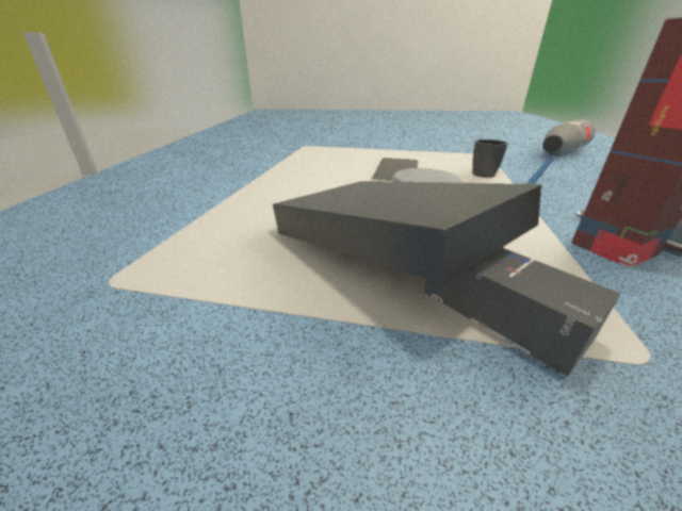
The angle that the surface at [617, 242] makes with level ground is 90°.
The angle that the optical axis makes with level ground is 31°.
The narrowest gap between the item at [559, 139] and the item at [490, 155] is 162 mm.
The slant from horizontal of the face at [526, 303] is 89°.
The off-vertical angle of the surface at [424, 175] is 90°.
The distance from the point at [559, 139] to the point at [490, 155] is 206 mm.
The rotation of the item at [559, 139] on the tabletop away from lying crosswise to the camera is 42°.
